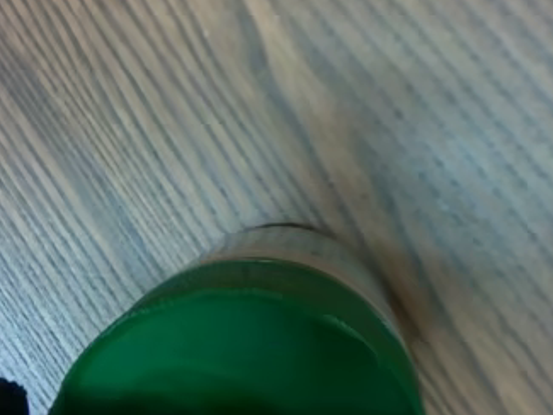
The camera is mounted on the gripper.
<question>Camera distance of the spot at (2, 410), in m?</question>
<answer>That's 0.091 m.</answer>
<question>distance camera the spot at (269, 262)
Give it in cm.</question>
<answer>Roughly 11.0 cm from the viewpoint.</answer>
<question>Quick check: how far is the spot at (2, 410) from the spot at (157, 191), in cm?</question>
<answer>That's roughly 9.2 cm.</answer>
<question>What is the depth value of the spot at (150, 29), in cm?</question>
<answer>About 17.1 cm from the camera.</answer>
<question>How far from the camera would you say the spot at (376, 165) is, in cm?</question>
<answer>About 16.6 cm from the camera.</answer>
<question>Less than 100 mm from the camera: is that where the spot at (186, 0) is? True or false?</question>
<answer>False</answer>
